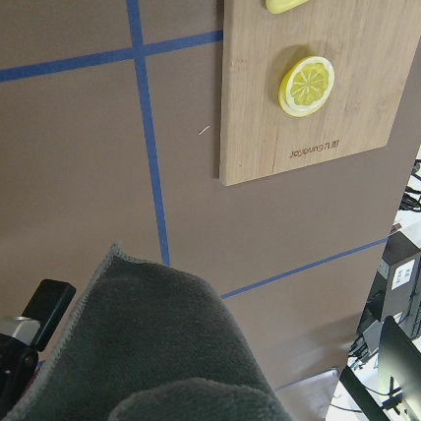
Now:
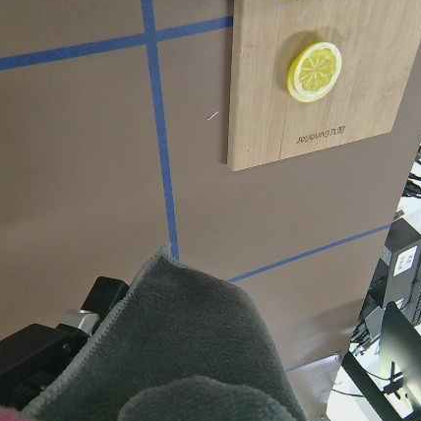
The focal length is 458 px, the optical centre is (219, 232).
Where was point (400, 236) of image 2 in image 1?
[398, 250]
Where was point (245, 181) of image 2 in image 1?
[238, 196]
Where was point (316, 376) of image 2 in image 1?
[314, 391]
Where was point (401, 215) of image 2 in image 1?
[398, 229]
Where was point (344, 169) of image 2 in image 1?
[339, 183]
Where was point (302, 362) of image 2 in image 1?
[300, 377]
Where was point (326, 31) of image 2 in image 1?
[318, 45]
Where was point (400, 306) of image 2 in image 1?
[398, 320]
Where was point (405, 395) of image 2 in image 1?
[405, 411]
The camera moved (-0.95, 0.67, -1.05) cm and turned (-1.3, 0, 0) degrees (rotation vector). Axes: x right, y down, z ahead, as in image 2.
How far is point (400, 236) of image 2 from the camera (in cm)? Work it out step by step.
Same point in image 1: (398, 250)
Lens distortion: small
With the camera's turn undone = (398, 250) rotated by (1.3, 0, 0) degrees = (398, 240)
Parallax in y = 240 - 236 = 4 px, too small to triangulate
Estimated depth: about 99.0 cm
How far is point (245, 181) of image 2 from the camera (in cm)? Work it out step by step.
Same point in image 1: (238, 196)
Lens distortion: small
With the camera's turn undone = (238, 196) rotated by (1.3, 0, 0) degrees = (238, 186)
Parallax in x = 238 - 245 = -7 px, too small to triangulate
Estimated depth: about 58.6 cm
